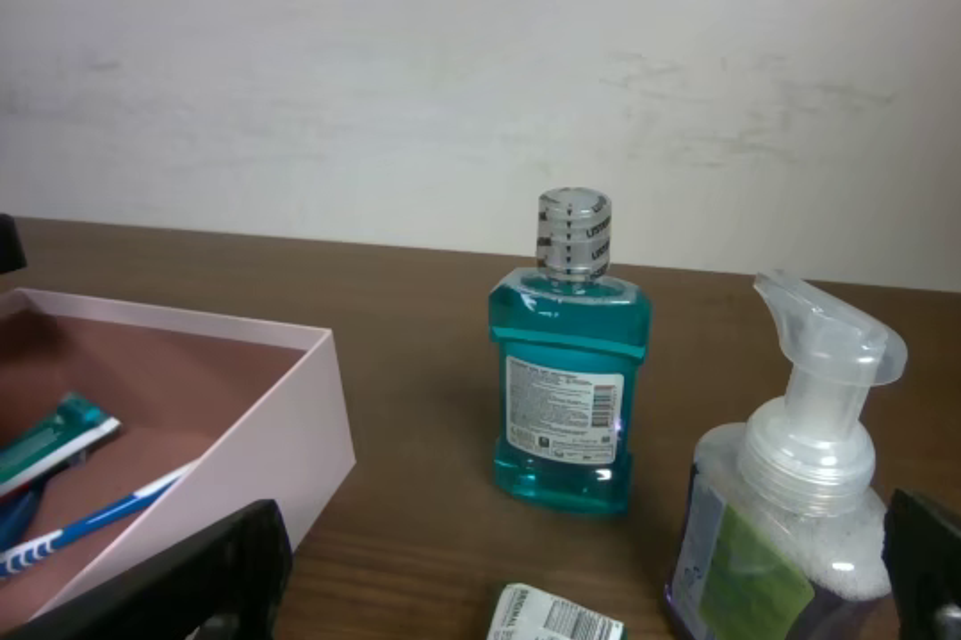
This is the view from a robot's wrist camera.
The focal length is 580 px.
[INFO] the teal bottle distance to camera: 10.1 inches
